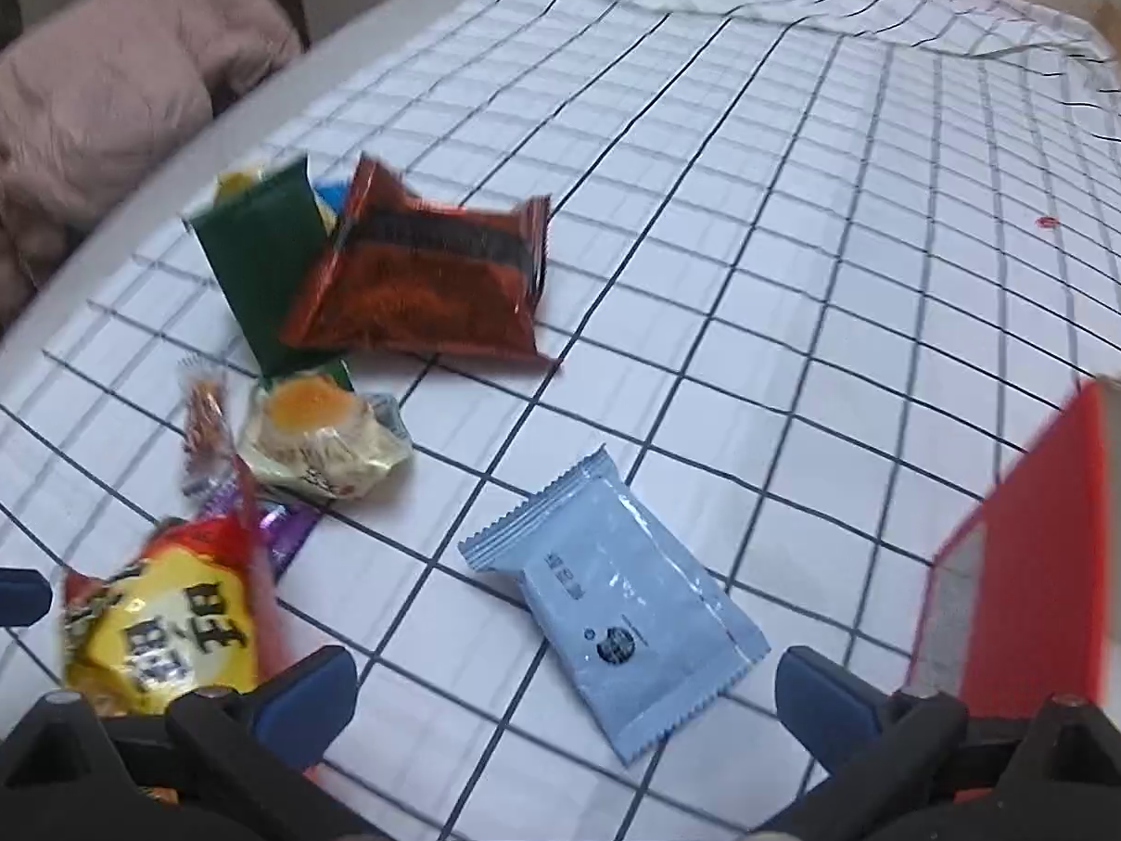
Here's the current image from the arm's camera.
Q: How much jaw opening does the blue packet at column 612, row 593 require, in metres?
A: 0.054 metres.
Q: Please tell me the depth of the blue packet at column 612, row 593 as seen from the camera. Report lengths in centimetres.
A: 21.0 centimetres.
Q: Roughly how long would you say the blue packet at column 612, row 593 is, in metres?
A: 0.087 metres.
